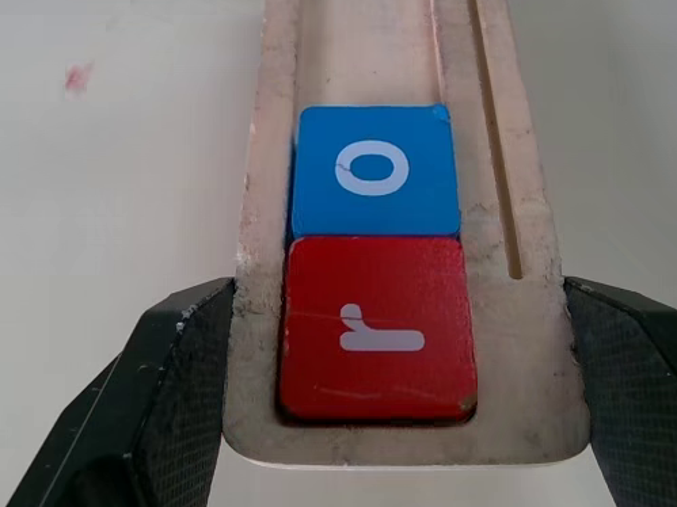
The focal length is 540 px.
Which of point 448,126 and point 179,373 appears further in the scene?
point 448,126

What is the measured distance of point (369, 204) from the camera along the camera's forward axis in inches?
3.98

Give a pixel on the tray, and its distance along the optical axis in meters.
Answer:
(361, 11), 0.134 meters

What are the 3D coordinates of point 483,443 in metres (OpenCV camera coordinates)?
(0.024, 0.031, 0.087)

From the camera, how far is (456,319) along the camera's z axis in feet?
0.30

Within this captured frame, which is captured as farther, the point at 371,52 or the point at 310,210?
the point at 371,52

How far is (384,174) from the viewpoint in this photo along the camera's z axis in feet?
0.34

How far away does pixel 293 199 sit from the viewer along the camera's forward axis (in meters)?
0.10

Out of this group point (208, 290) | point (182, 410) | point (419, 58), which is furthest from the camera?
point (419, 58)

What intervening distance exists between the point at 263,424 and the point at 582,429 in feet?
0.17

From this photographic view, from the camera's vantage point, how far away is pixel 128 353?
0.07m

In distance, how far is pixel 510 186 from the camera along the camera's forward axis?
109mm

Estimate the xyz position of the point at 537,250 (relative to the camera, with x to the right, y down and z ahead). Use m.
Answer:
(0.038, -0.001, 0.102)

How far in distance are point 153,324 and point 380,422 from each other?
0.127 ft

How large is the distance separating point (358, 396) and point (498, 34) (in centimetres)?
9.4

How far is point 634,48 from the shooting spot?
16.2cm

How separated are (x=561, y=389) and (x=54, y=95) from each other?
0.538 feet

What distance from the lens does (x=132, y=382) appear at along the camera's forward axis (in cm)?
6.5
